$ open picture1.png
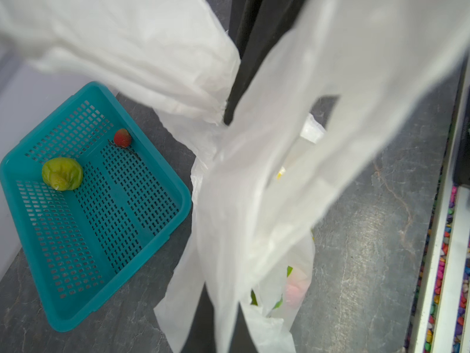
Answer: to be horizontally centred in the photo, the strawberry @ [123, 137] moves right.
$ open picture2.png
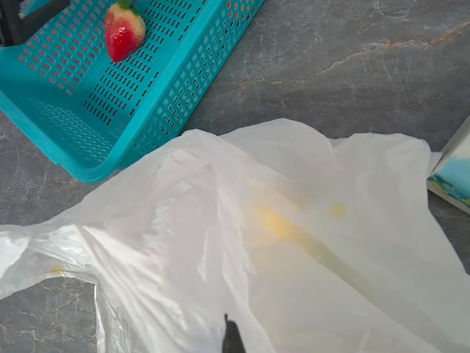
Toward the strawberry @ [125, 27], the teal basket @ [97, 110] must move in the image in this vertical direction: up.
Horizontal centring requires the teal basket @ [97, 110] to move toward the right.
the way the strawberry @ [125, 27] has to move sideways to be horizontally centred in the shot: right.
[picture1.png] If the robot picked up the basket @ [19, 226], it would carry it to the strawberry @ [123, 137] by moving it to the right in the frame.
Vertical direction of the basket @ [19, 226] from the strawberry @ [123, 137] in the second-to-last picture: down
